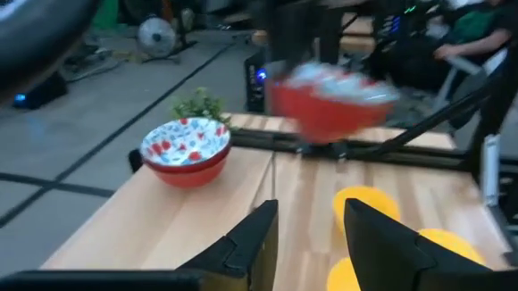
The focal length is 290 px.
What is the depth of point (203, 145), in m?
0.444
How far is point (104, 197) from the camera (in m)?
1.790
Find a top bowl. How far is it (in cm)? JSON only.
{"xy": [185, 145], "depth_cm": 44.1}
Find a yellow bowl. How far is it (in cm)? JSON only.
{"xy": [384, 202], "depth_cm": 55.1}
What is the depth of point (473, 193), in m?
0.636
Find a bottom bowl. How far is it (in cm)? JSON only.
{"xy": [195, 178], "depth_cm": 36.7}
